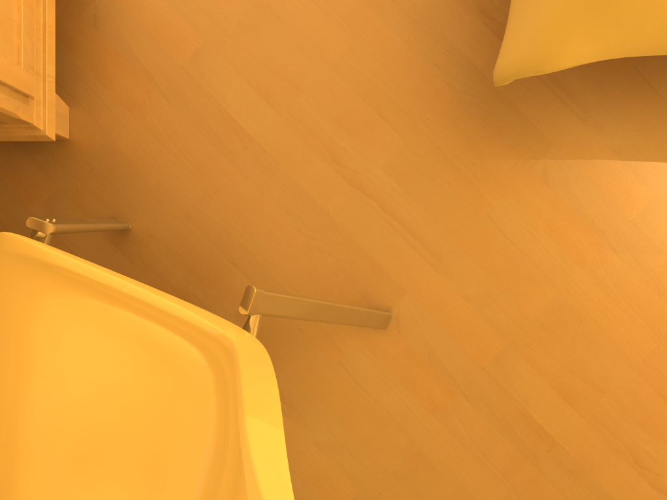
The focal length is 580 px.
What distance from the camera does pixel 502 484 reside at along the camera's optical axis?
108cm

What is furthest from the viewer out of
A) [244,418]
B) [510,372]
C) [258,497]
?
[510,372]

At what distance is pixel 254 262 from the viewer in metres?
1.08

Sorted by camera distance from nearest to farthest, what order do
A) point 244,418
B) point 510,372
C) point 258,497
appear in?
point 258,497
point 244,418
point 510,372

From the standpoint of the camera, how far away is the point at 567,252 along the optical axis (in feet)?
3.54

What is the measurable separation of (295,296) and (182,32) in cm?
61

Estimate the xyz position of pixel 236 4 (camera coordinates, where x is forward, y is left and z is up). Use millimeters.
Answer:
(1079, 181, 459)

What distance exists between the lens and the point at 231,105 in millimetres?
1079

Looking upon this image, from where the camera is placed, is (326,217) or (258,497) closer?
(258,497)

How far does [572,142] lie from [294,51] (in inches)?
21.5

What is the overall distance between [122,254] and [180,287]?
0.41 ft

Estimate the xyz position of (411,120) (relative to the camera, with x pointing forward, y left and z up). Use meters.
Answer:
(1.08, -0.15, 0.24)

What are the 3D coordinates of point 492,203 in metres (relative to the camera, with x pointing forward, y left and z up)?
(1.08, -0.30, 0.09)

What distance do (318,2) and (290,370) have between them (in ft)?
2.26

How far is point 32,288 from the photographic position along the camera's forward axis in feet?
2.12

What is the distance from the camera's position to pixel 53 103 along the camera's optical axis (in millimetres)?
975

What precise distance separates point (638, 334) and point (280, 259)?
682 millimetres

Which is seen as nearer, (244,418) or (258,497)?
(258,497)

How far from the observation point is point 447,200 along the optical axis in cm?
108

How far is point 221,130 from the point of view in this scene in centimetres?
108

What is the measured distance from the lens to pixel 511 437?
1.08m

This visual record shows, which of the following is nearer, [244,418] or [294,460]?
[244,418]

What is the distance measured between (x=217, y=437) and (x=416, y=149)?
2.12 feet
